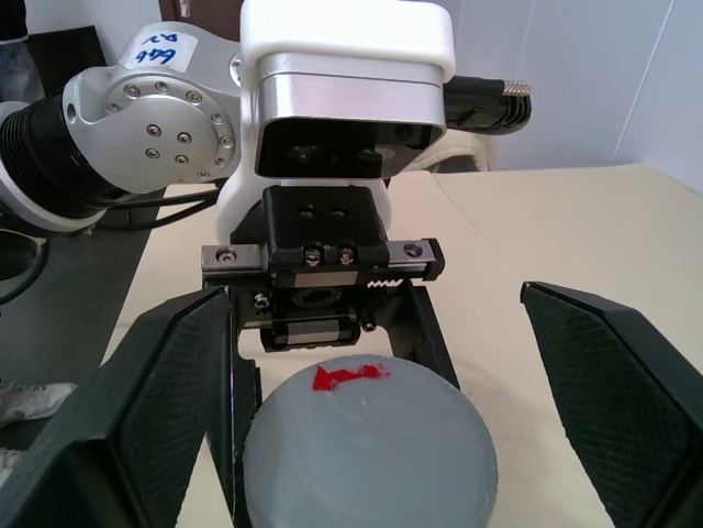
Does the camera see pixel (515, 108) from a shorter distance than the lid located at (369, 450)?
no
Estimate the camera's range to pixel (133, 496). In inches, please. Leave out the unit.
2.3
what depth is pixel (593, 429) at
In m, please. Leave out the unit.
0.076
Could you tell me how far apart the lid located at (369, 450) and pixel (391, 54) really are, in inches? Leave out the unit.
3.2
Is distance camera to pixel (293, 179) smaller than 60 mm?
no
